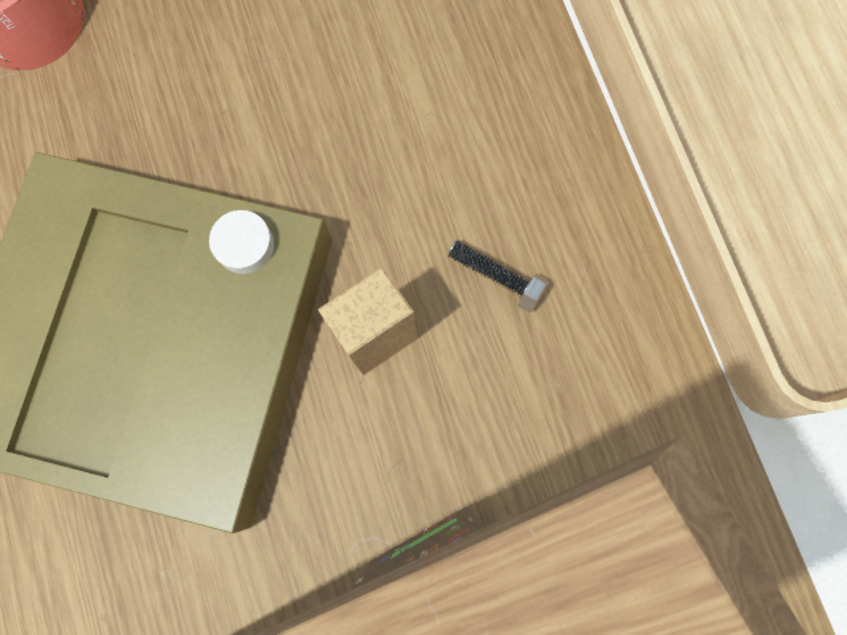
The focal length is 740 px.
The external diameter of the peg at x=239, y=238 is 2.0 centimetres.
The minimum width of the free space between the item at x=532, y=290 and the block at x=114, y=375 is 4.5 centimetres.
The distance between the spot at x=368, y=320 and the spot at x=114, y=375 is 9.5 centimetres.
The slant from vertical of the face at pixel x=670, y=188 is 0 deg.
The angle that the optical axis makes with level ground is 78 deg.
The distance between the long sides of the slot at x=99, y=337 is 3.6 centimetres.
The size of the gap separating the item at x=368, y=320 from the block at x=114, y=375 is 1.2 centimetres.
